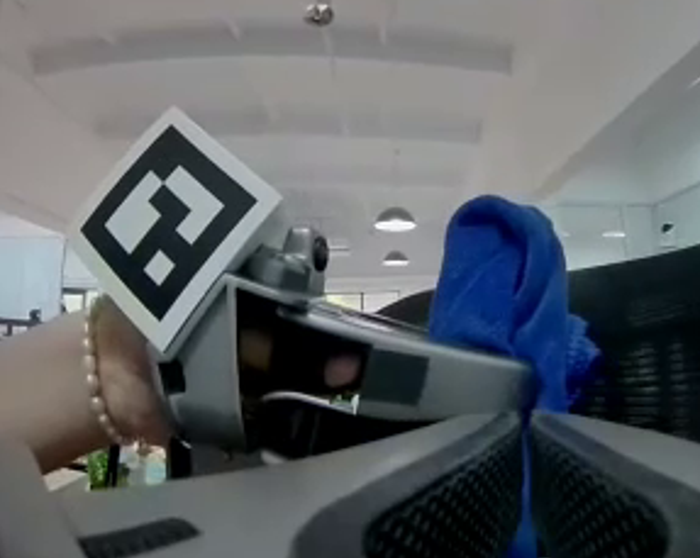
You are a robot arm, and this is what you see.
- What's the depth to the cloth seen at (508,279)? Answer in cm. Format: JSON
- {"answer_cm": 16.0}
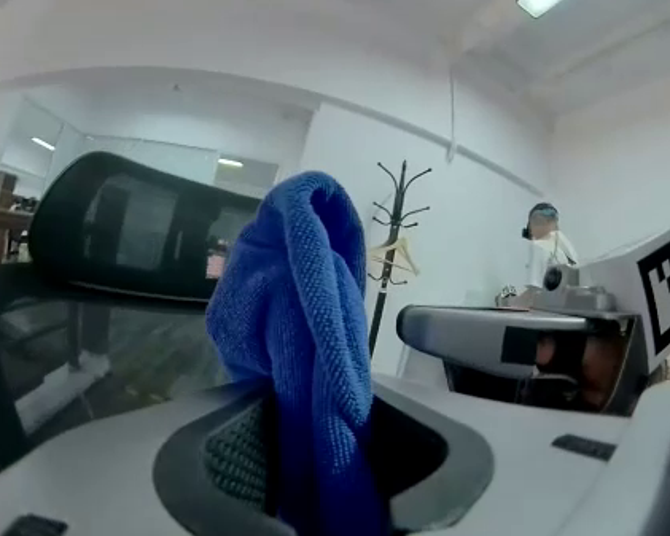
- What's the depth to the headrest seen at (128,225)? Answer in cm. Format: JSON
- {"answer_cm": 21.6}
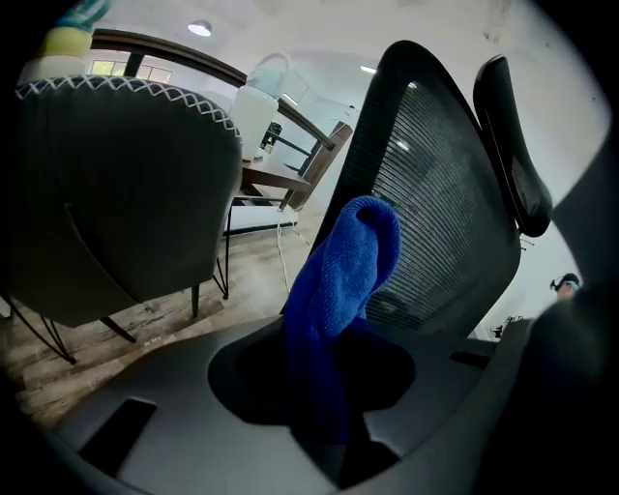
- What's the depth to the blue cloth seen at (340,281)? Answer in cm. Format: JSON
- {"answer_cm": 7.9}
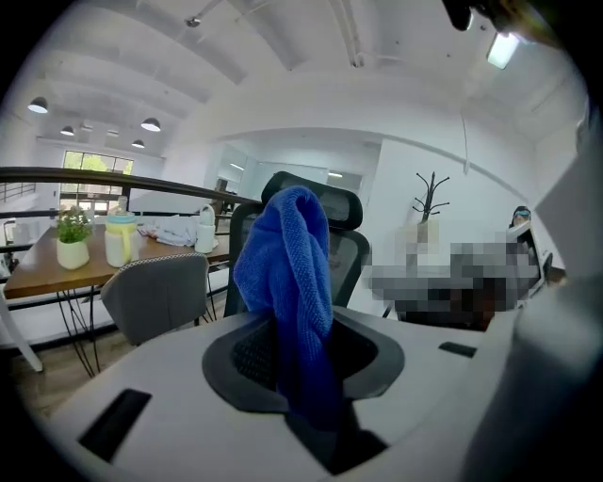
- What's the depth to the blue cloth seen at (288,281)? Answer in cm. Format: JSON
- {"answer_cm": 7.8}
